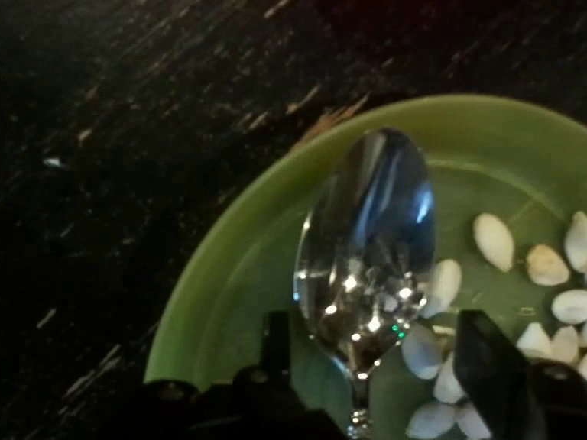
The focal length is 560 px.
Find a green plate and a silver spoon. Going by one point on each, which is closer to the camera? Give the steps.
Green plate: pixel (575, 157), depth ≈ 17.9 cm
Silver spoon: pixel (368, 237), depth ≈ 15.2 cm
Depths: 15.2 < 17.9
Closer: silver spoon
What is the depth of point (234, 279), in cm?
16.8
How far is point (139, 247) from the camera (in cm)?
16.3
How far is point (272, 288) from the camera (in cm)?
17.1
